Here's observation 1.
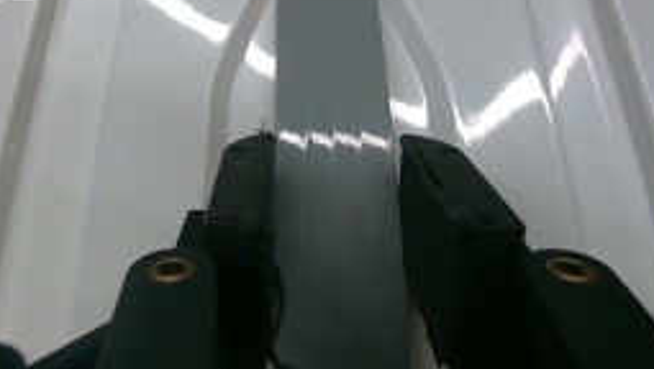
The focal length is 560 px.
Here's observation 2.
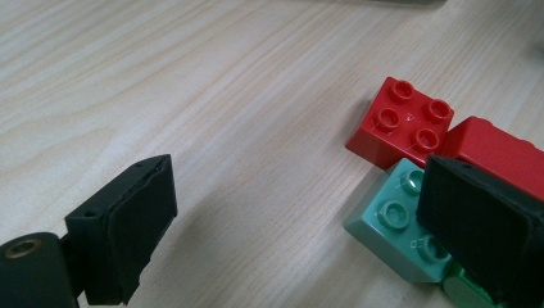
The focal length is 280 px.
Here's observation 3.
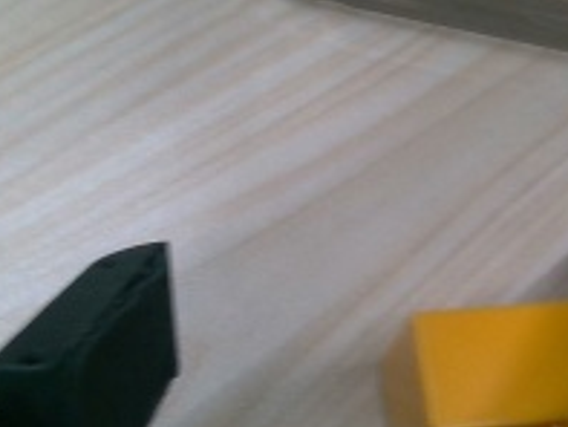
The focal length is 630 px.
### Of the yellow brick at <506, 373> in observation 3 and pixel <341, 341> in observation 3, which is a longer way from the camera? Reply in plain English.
Pixel <341, 341> in observation 3, by depth.

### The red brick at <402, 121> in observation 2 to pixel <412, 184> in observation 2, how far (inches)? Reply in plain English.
My estimate is 1.1 inches.

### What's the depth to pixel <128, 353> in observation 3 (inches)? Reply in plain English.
I'd estimate 3.1 inches.

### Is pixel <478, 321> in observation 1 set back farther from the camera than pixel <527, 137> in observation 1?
no

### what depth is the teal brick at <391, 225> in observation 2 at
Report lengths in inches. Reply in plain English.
Roughly 3.7 inches from the viewpoint.

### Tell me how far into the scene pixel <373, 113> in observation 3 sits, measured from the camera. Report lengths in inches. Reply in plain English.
Close to 6.0 inches.

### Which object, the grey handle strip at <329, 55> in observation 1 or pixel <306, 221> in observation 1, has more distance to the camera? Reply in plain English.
The grey handle strip at <329, 55> in observation 1, it's more distant.

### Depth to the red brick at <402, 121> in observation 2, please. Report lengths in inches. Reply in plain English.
Roughly 4.4 inches.

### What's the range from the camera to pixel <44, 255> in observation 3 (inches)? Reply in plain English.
Somewhere near 5.3 inches.

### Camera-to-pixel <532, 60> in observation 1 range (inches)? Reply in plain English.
Maybe 4.9 inches.

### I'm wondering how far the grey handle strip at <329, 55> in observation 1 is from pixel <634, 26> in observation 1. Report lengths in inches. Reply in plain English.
Close to 2.6 inches.

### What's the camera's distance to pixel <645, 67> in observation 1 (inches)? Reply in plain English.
It's 4.5 inches away.

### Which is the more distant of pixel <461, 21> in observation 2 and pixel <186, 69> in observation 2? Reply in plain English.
Pixel <461, 21> in observation 2 lies farther out.

